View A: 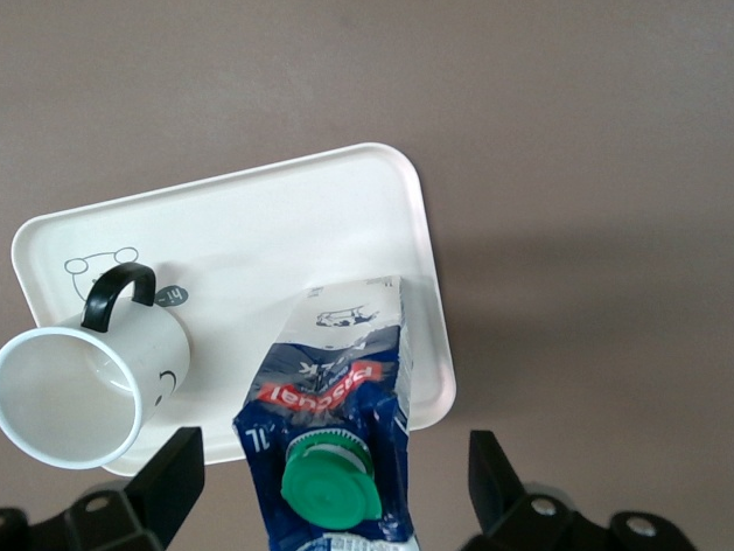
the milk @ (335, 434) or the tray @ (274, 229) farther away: The tray
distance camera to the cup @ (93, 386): 34.9 centimeters
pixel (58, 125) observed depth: 32.5 centimeters
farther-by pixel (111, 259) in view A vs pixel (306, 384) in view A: 14.5 centimeters
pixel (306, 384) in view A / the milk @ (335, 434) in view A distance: 4.5 centimeters
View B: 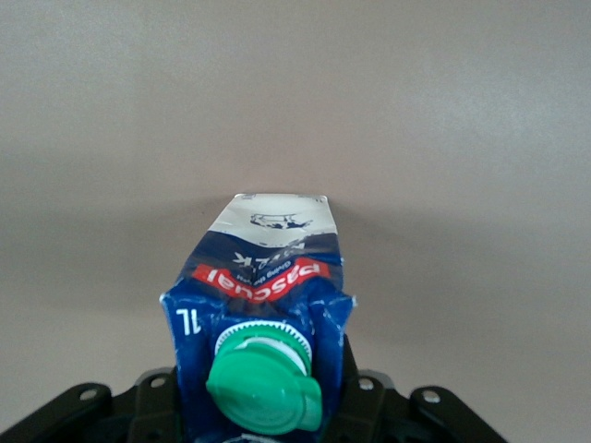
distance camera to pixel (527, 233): 30.7 centimeters
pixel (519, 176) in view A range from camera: 31.9 centimeters
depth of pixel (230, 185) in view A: 32.8 centimeters
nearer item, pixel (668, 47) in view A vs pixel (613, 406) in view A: Pixel (668, 47) in view A
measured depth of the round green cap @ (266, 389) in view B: 11.2 centimeters
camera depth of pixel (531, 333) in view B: 33.4 centimeters
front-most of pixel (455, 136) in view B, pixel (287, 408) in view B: Pixel (287, 408) in view B
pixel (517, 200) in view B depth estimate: 29.9 centimeters
